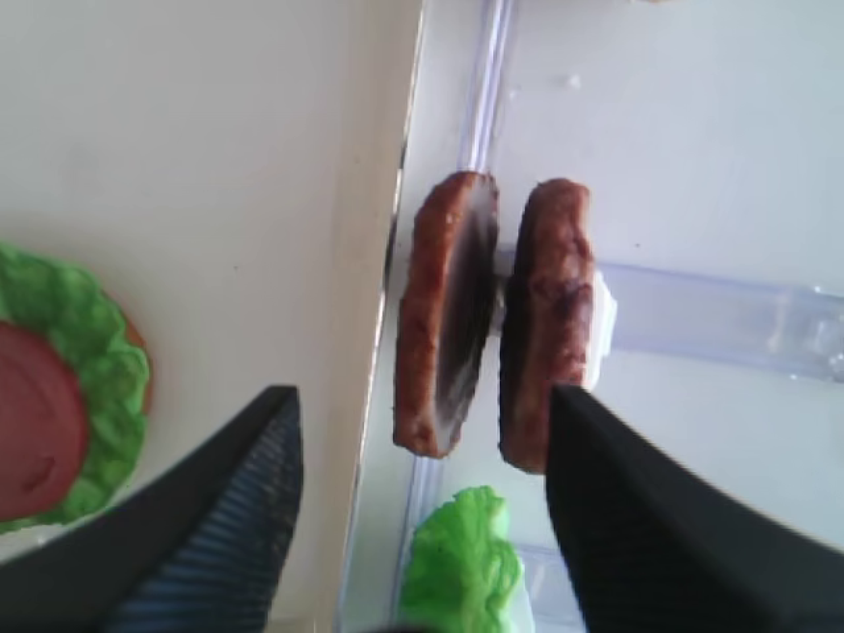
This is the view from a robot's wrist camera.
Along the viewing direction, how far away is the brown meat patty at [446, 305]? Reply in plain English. It's 0.170 metres away.
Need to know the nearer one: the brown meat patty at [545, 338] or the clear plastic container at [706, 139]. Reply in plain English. The closer one is the brown meat patty.
